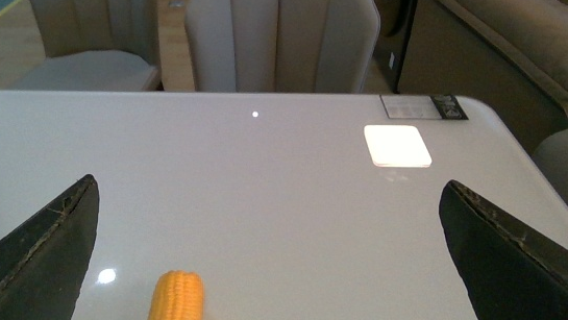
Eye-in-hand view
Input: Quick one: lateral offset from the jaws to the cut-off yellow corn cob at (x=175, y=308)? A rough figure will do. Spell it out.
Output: left by sixty millimetres
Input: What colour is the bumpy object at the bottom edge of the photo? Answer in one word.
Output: Orange
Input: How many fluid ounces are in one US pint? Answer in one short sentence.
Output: One US pint is 16 US fluid ounces.
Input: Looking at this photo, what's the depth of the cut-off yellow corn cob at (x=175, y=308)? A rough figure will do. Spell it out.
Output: three hundred sixty-three millimetres
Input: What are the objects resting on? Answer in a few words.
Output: A smooth, pale tabletop
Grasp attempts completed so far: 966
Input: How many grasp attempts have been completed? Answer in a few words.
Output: 966 grasp attempts
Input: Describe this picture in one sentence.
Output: A gripper's two dark fingers frame a pale table with a bumpy orange object near the bottom, a white square item on the right, and grey chairs behind.
